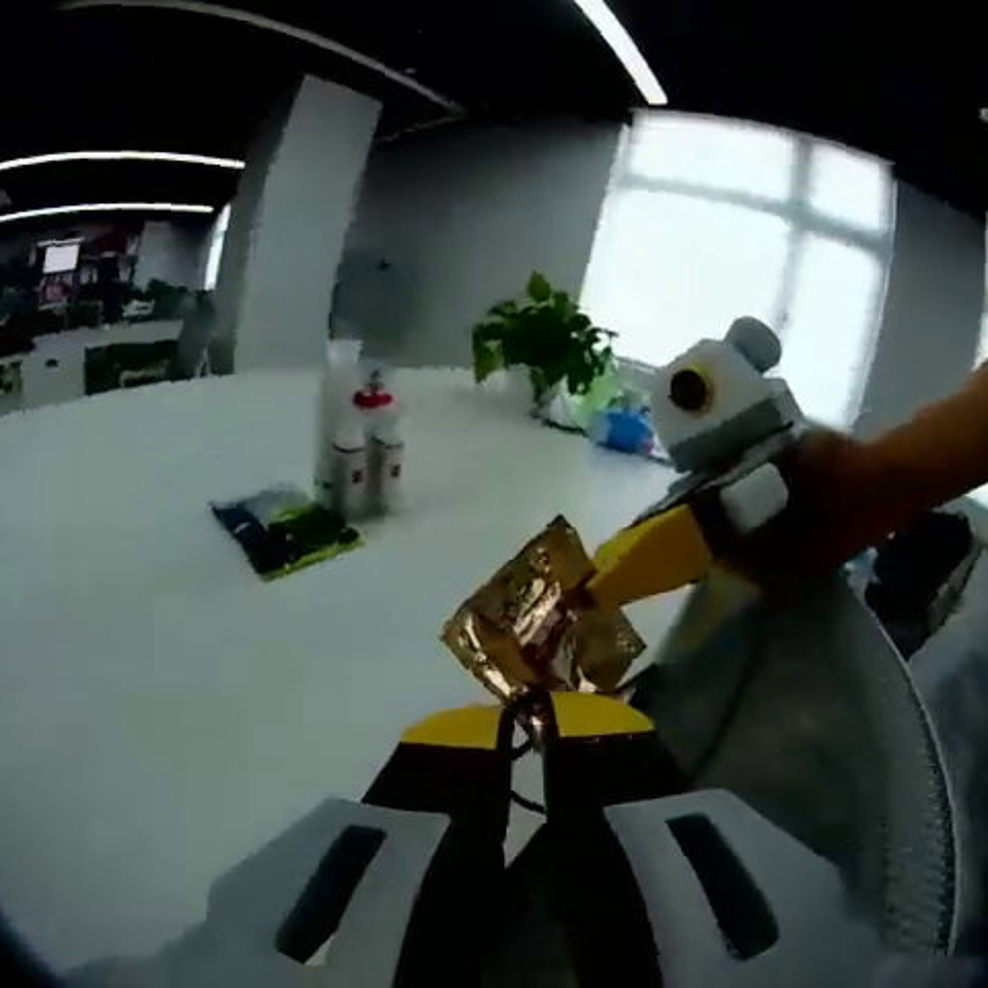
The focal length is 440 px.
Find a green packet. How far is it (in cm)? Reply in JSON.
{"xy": [285, 534], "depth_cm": 38.1}
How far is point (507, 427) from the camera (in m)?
0.954
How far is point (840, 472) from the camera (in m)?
0.193
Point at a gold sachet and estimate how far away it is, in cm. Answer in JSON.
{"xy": [527, 632], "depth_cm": 12.7}
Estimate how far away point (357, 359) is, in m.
0.415
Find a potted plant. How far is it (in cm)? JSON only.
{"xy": [542, 334], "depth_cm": 105.7}
